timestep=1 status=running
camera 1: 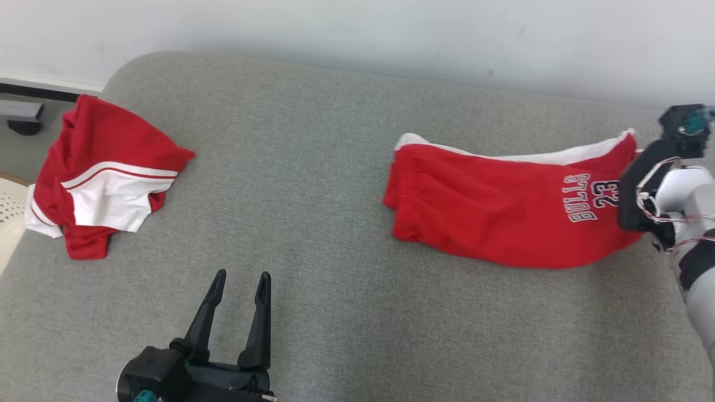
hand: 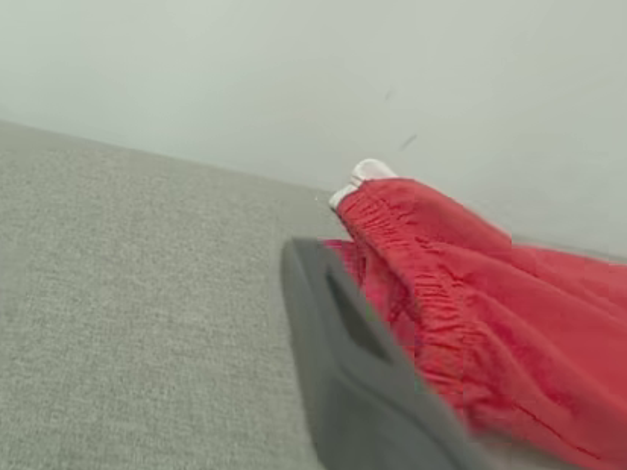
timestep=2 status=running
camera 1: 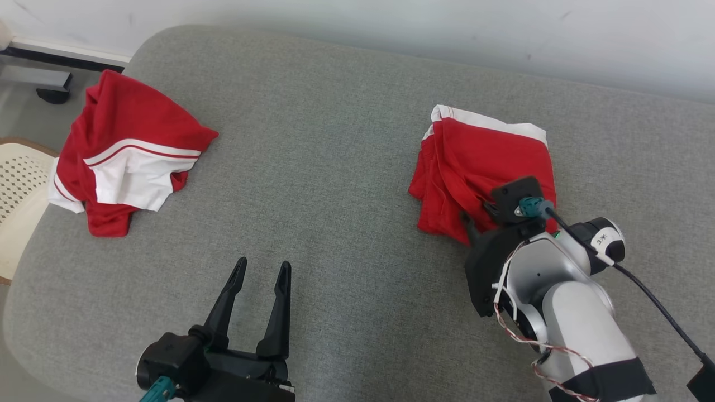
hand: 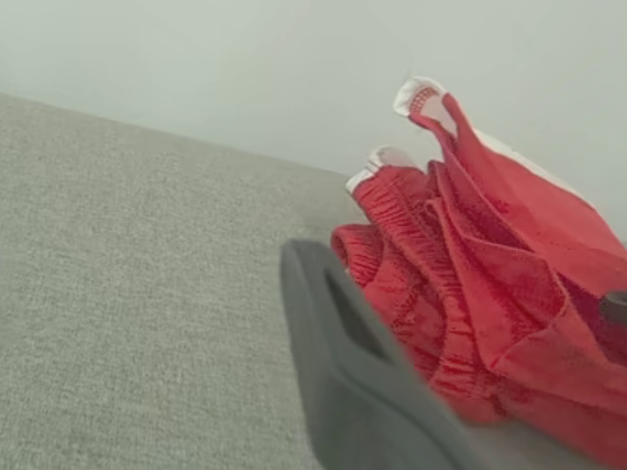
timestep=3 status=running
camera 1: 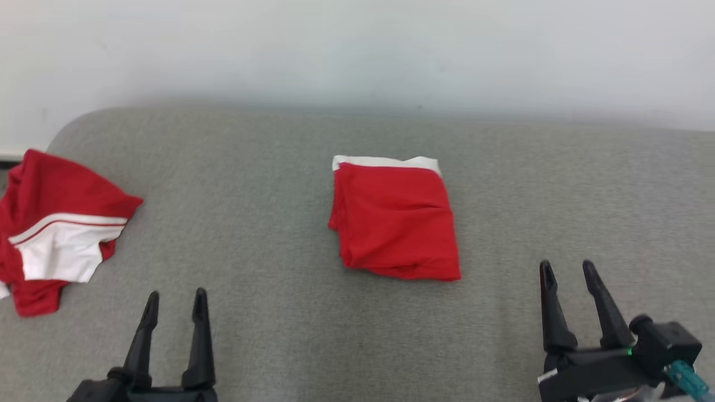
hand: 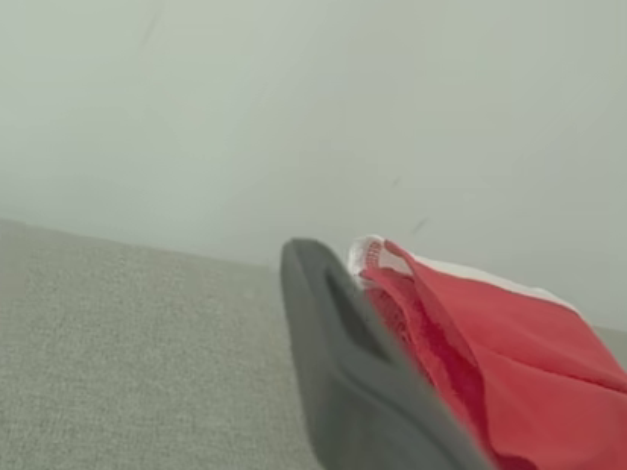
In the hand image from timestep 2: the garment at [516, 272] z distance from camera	290 mm
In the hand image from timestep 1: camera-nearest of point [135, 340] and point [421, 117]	Point [135, 340]
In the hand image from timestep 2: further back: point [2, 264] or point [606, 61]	Point [606, 61]
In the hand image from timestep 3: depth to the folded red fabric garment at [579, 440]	304 mm
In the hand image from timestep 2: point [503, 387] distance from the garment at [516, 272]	42 mm
